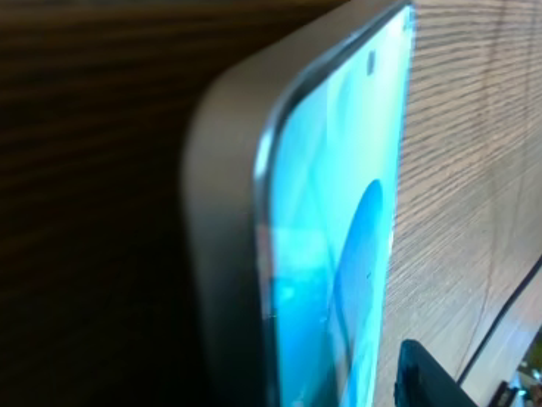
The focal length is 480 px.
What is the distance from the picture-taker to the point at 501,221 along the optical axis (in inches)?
9.02

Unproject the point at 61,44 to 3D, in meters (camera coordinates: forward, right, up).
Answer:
(0.051, -0.021, 0.016)

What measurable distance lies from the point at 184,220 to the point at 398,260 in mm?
85

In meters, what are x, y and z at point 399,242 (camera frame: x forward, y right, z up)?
(0.135, 0.038, -0.011)

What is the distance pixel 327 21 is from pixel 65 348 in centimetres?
6.0

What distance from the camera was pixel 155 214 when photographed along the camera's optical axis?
67 mm

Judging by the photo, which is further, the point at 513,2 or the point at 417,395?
the point at 513,2

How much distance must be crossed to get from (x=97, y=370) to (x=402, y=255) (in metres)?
0.10

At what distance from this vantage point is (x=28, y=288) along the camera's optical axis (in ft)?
0.19

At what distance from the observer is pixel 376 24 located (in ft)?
0.24

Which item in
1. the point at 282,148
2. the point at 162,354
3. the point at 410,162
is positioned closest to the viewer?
the point at 282,148

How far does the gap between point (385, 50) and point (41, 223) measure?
0.06 m

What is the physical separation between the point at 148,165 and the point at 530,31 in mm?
160

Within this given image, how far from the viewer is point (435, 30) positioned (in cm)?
10.9

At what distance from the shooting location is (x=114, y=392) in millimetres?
73

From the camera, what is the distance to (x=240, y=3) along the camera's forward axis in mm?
66

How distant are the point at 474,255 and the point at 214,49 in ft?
0.59

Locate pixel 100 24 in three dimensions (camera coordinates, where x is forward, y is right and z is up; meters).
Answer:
(0.053, -0.018, 0.019)

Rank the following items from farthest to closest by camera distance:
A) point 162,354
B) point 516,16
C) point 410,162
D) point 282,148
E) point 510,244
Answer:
point 510,244 > point 516,16 > point 410,162 > point 162,354 > point 282,148

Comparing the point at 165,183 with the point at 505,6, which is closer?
the point at 165,183

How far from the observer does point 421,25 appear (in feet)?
0.34

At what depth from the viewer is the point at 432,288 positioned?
17.4 centimetres

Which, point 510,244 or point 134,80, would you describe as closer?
point 134,80
